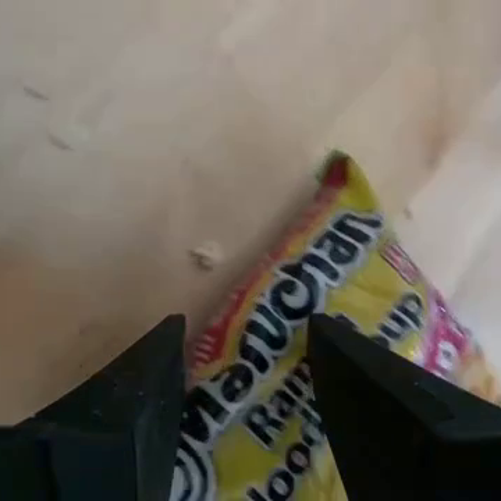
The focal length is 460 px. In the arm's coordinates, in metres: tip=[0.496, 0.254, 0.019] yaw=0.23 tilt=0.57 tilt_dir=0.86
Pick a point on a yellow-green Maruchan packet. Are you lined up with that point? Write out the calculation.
Yellow-green Maruchan packet: at (255, 457)
Going straight down, the gripper lands at: (245, 327)
Gap right in the picture ≈ -0.002 m
Gap up in the picture ≈ -0.029 m
Picture right, in the arm's axes = (cos(yaw), sin(yaw)) = (cos(0.23), sin(0.23)) = (0.974, 0.228)
Picture up, in the arm's axes = (-sin(yaw), cos(yaw)) = (-0.228, 0.974)
Move = gap right × picture right + gap up × picture up = -0.002 × (0.974, 0.228) + (-0.029) × (-0.228, 0.974) = (0.005, -0.029) m
Target = tip + move = (0.496, 0.254) + (0.005, -0.029) = (0.501, 0.225) m
Length of the move = √(0.005² + (-0.029)²) = 0.029 m
Lined up (within 0.02 m)? 0.029 ≥ 0.02, so no
